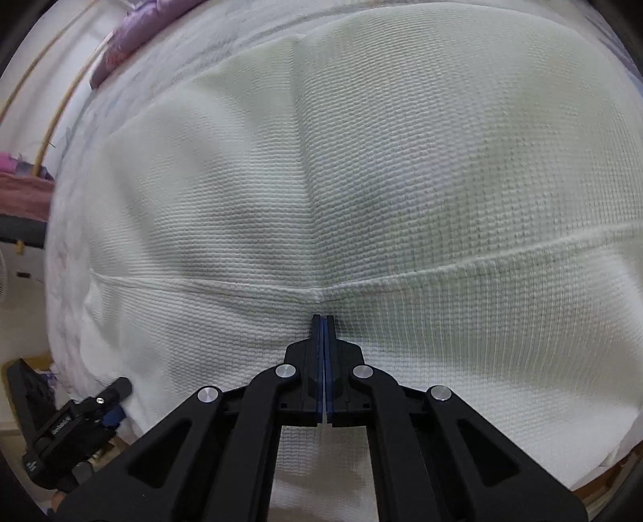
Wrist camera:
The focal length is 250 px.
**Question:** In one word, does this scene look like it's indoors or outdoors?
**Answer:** Indoors

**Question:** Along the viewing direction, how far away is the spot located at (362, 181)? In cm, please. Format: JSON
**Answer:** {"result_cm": 11.1}

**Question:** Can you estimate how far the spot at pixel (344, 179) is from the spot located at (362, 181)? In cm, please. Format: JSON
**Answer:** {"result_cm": 0.9}

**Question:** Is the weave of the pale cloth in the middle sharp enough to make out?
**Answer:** Yes, clearly visible

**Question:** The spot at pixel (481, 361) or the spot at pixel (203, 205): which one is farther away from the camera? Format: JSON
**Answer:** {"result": "spot at pixel (203, 205)"}

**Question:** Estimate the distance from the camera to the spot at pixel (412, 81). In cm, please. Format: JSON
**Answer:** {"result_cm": 10.0}

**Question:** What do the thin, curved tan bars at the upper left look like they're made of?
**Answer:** Wood

